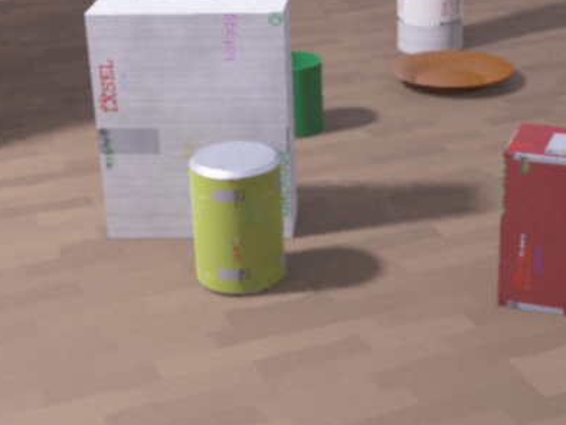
camera to the can at (238, 218) distance pls
Report lengths in cm. Return JSON.
=> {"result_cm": 92.9}
The box at (552, 219) is how far from the camera? Report lengths in cm. Return JSON.
=> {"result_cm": 88.1}
As seen in the photo, which lies farther from the camera: the point at (445, 15) or the point at (552, 283)? Return JSON.
=> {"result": "point at (445, 15)"}
Has the point at (537, 252) got more than 200 cm of space between it and the camera? Return JSON.
=> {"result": false}
The point at (104, 134) — depth? Report lengths in cm. Return JSON.
=> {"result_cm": 103.1}
What depth does the camera see the point at (91, 170) at? Report lengths in cm. Return JSON.
=> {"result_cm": 122.7}
